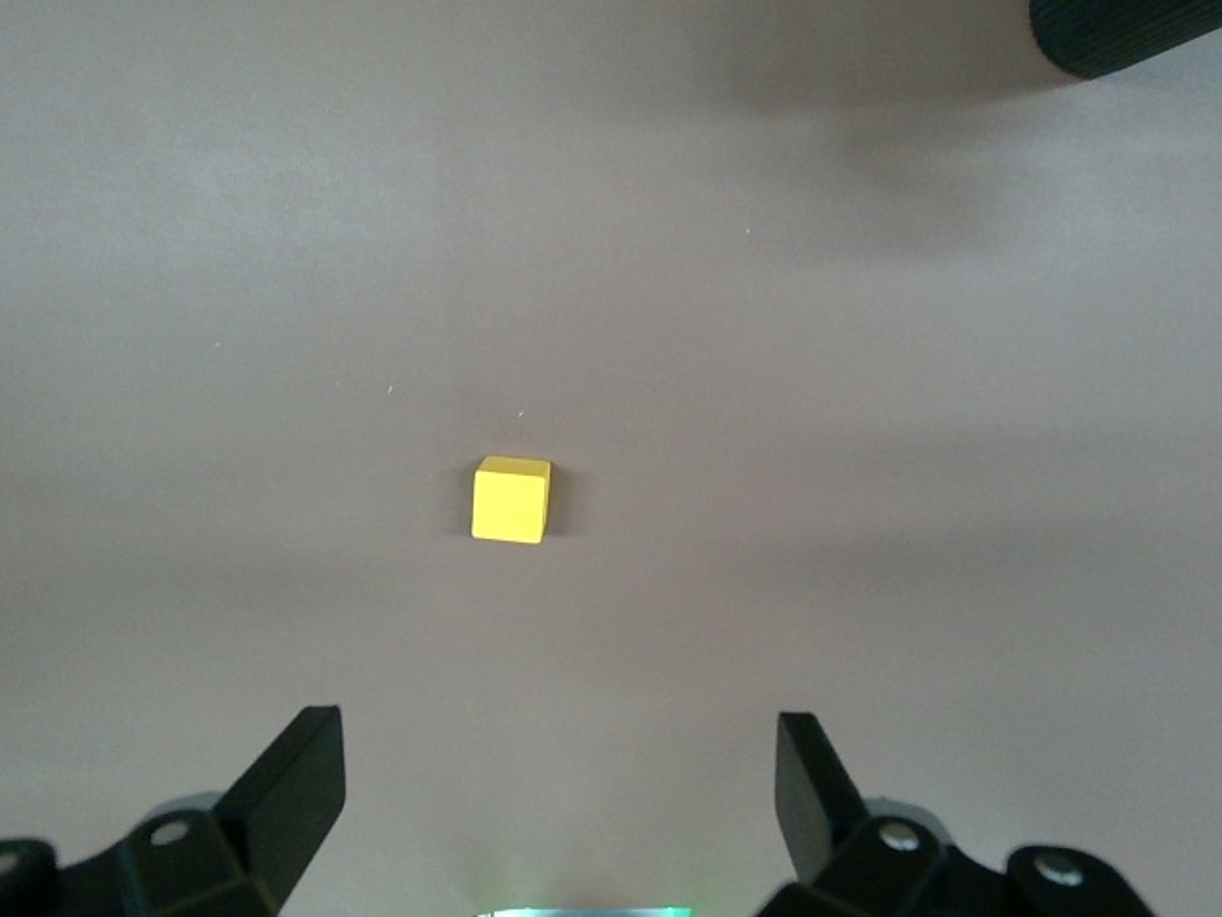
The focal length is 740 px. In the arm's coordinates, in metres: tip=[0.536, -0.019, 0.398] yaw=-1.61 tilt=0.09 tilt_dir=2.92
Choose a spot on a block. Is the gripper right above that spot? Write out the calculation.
Block: at (508, 499)
Spot straight below the gripper: (604, 430)
Gap right in the image ≈ -0.067 m
Gap up in the image ≈ -0.041 m
Image right, in the arm's axes = (cos(yaw), sin(yaw)) = (cos(-1.61), sin(-1.61)) = (-0.039, -0.999)
Image up, in the arm's axes = (-sin(yaw), cos(yaw)) = (0.999, -0.039)
Move = gap right × image right + gap up × image up = -0.067 × (-0.039, -0.999) + (-0.041) × (0.999, -0.039) = (-0.038, 0.069) m
New position = tip + move = (0.536, -0.019) + (-0.038, 0.069) = (0.498, 0.050) m
Length of the move = √((-0.038)² + 0.069²) = 0.079 m
Lined up (within 0.02 m)? 0.079 ≥ 0.02, so no
